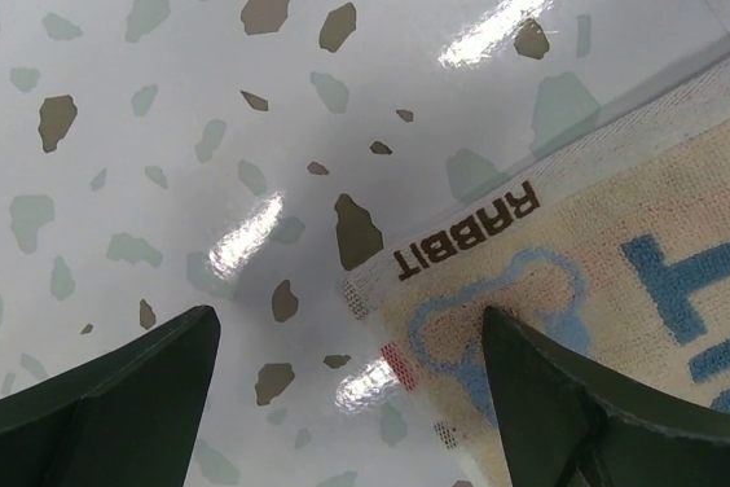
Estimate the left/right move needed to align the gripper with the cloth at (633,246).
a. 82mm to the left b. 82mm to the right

b.

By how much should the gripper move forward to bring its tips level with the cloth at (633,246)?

12mm

